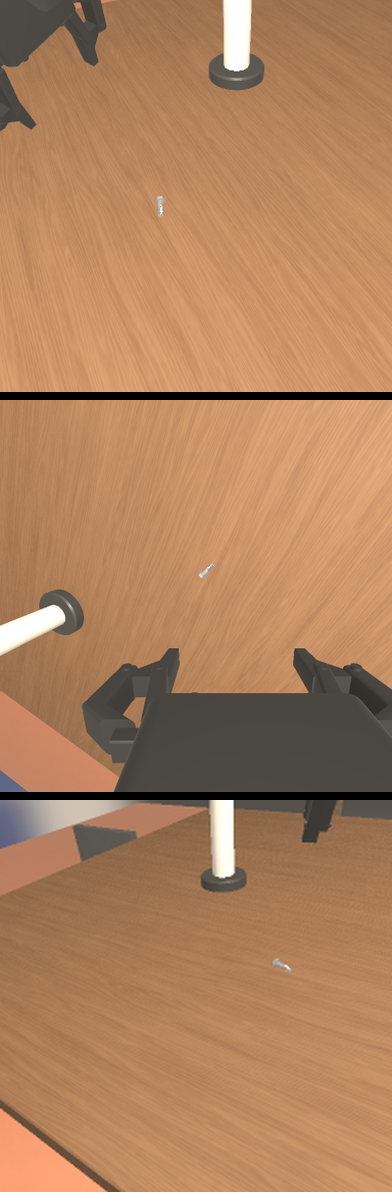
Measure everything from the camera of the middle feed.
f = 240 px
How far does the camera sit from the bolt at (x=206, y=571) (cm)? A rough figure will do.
About 34 centimetres
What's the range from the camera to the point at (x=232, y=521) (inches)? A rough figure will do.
About 12 inches
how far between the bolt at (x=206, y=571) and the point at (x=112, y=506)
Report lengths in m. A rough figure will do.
About 0.18 metres
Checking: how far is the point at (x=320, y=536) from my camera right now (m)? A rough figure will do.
About 0.28 metres
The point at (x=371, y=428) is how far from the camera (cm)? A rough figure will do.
About 23 centimetres
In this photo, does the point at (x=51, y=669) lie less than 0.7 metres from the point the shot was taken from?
Yes
